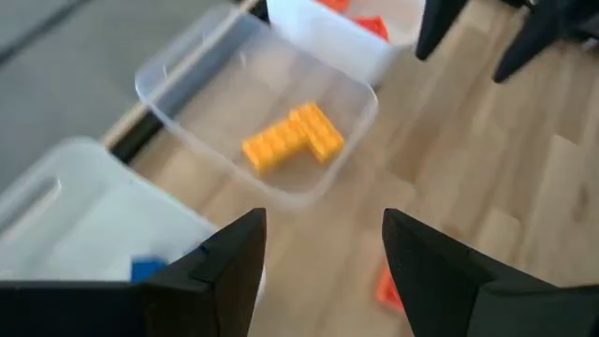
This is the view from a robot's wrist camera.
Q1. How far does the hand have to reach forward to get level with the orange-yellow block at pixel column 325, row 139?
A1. About 0.22 m

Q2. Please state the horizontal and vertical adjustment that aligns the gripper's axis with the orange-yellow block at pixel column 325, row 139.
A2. Right by 0.01 m / down by 0.02 m

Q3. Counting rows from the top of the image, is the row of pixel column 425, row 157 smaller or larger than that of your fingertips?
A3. Smaller

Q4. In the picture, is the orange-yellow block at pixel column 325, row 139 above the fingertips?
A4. Yes

